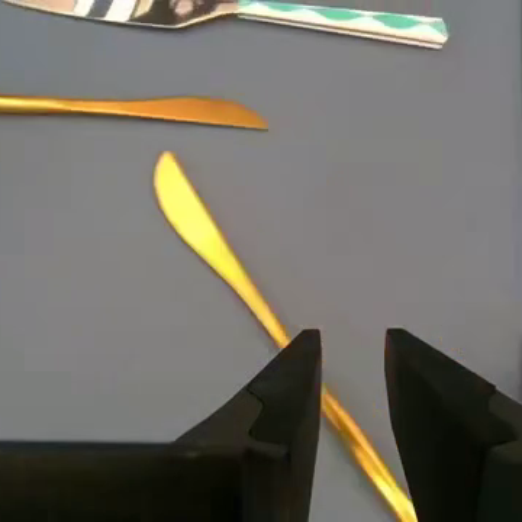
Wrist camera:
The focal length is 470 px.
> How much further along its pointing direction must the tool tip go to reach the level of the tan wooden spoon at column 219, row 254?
~8.5 centimetres
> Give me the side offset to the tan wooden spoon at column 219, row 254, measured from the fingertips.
left by 4.6 centimetres
